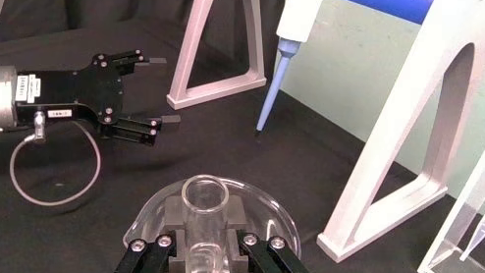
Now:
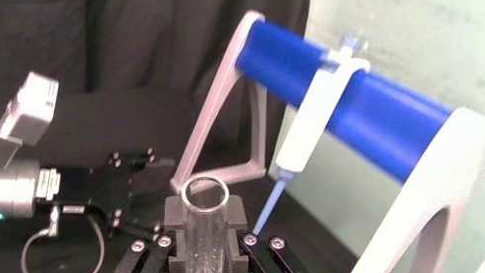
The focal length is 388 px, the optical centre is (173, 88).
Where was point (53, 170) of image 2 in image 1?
[32, 75]
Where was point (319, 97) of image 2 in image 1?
out of view
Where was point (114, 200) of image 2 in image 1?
[103, 98]
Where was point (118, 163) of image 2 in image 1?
[104, 64]
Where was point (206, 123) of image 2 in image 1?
[197, 25]
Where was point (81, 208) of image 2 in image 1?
[68, 112]
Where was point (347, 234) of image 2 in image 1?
hidden
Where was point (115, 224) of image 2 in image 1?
[107, 121]
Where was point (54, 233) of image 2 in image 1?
[40, 137]
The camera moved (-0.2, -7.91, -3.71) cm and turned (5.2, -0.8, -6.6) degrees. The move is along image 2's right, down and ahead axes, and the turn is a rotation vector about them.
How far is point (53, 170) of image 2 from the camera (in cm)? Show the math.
In image 1: (32, 75)
Lens distortion: small
With the camera's turn undone = (32, 75) rotated by (-5.2, 0.8, 6.6) degrees = (39, 94)
Parallax in y = 94 − 170 = -76 px
Pixels from centre = 94 − 88 = 6 px
Depth = (focal length × move down − pixels from centre × move ahead) / parallax = (388 × (-7.91) − 6 × (-3.71)) / (-76) = (-3069.08 − (-22.26)) / (-76) = -3046.82 / (-76) = 40.1 cm
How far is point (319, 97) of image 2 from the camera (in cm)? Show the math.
In image 1: out of view, so can't triangulate
Depth ≈ 36.3 cm
